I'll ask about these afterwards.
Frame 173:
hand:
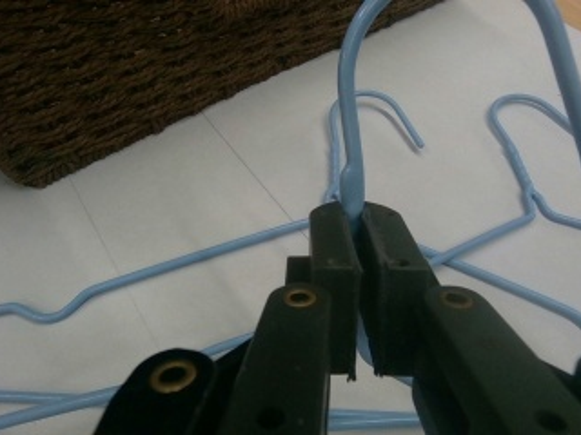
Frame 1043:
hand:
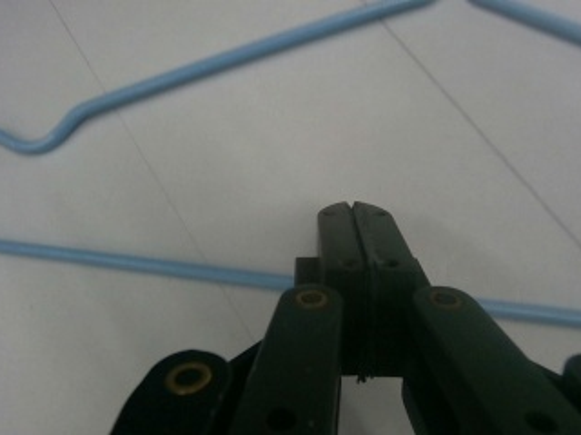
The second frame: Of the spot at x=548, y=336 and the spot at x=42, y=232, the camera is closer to the spot at x=548, y=336.
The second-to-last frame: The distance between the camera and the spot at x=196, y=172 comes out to twenty-five centimetres.
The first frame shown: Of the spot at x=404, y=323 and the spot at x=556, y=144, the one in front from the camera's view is the spot at x=404, y=323.
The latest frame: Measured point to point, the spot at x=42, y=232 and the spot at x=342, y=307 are twelve centimetres apart.
